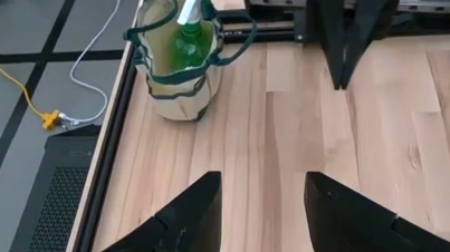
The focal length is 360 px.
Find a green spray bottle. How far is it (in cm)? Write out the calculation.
Pixel: (191, 39)
Edges: (178, 16), (212, 30)
Span in the image = sqrt((212 - 178)^2 + (30 - 16)^2) = 37 px
Actual span ≈ 5.6 cm
Depth = focal length * actual span / span in the image = 360 * 5.6 / 37 = 54.5 cm
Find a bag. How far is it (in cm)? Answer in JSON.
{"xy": [183, 89], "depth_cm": 52.0}
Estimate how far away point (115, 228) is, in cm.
54.1
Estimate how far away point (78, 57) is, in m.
1.956
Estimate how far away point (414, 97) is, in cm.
58.5
